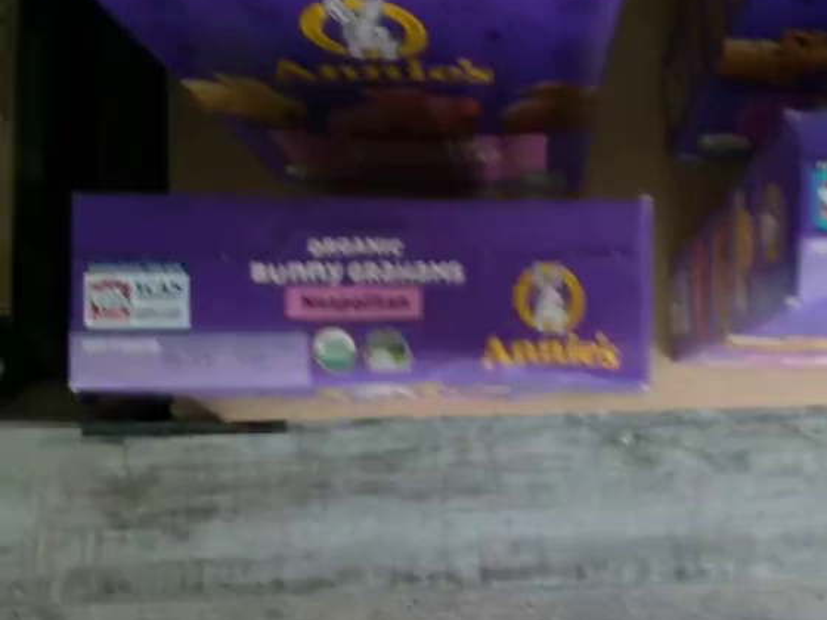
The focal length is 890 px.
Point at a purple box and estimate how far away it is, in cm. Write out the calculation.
Location: (327, 297)
Edge pixels: (73, 296), (650, 300)
Size in the image = sqrt((650 - 73)^2 + (300 - 296)^2) = 577 px
Actual size: about 13.5 cm
Depth = focal length * actual size / size in the image = 890 * 13.5 / 577 = 20.8 cm
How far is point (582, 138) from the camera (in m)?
0.331
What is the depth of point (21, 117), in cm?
36.2
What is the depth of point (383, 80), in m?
0.280
